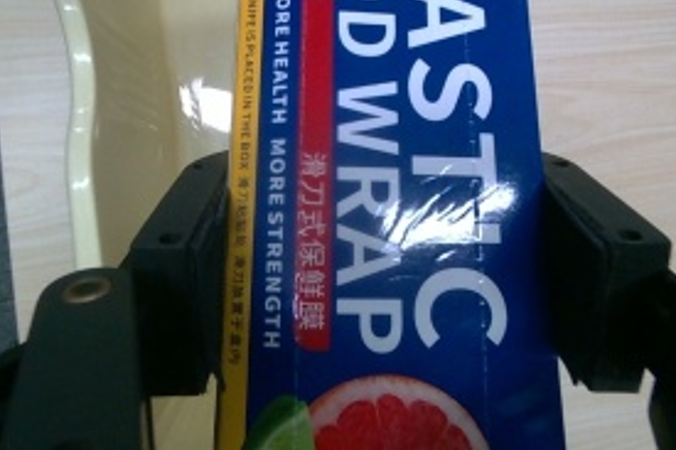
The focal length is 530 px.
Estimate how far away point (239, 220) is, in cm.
8.7
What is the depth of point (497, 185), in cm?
9.0
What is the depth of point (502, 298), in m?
0.085
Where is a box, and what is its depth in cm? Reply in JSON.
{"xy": [387, 355], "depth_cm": 8.1}
